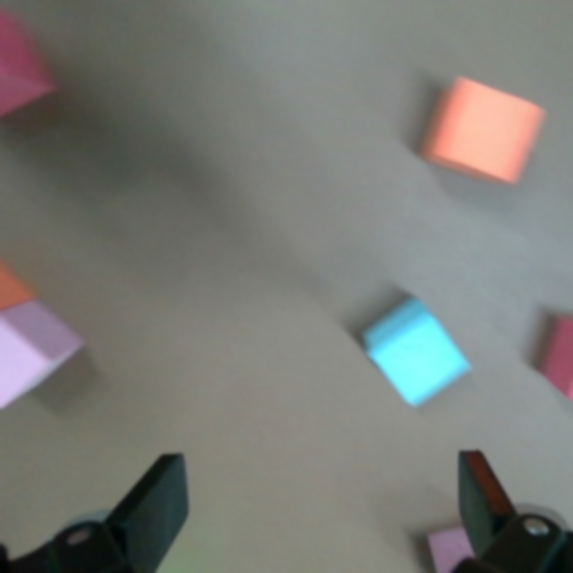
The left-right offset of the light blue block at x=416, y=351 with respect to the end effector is 65 mm right.
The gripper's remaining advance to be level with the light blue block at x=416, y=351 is 221 mm.
